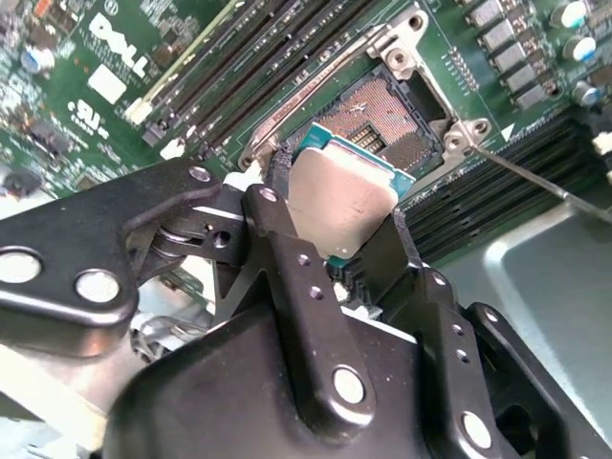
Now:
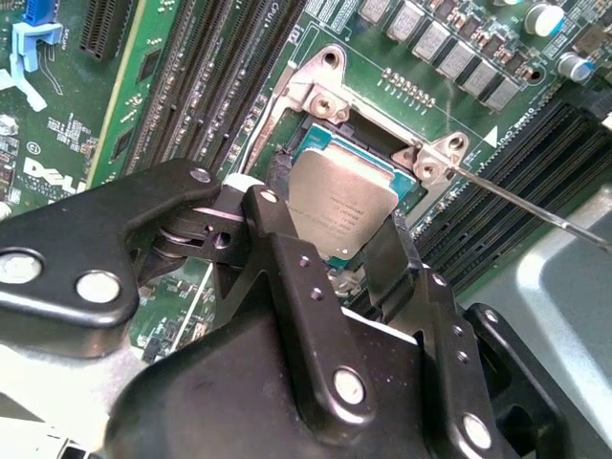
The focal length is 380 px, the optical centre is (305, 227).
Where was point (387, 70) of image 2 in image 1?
[454, 48]
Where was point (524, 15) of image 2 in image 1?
[565, 41]
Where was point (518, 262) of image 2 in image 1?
[488, 245]
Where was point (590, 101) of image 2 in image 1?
[591, 120]
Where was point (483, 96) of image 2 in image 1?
[516, 93]
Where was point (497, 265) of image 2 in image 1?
[471, 243]
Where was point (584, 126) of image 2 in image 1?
[574, 143]
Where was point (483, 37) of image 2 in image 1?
[532, 47]
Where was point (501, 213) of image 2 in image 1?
[491, 199]
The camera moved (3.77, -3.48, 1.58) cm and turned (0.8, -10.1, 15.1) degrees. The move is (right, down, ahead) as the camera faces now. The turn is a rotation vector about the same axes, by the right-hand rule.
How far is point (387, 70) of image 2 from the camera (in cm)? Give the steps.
Same point in image 1: (454, 48)
Lens distortion: small
With the camera's turn undone = (454, 48) rotated by (-0.8, 10.1, -15.1) degrees = (478, -3)
Shift in x = 478 - 387 = 91 px
Pixels from centre = 478 - 305 = 173 px
Depth = (focal length * move right - pixels from centre * move ahead) / shift = (380 * 3.77 - 173 * 1.58) / 91 = (1432.6 - 273.34) / 91 = 1159.26 / 91 = 12.7 cm
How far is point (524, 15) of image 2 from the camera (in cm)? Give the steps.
Same point in image 1: (565, 41)
Lens distortion: small
With the camera's turn undone = (565, 41) rotated by (-0.8, 10.1, -15.1) degrees = (605, -56)
Shift in x = 605 - 524 = 81 px
Pixels from centre = 605 - 305 = 300 px
Depth = (focal length * move right - pixels from centre * move ahead) / shift = (380 * 3.77 - 300 * 1.58) / 81 = (1432.6 - 474) / 81 = 958.6 / 81 = 11.8 cm
